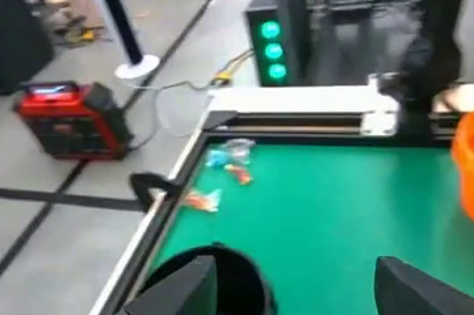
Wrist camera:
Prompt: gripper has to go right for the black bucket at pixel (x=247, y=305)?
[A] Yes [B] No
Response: B

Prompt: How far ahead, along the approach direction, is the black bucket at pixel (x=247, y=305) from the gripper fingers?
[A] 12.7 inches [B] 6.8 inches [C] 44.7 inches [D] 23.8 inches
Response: A

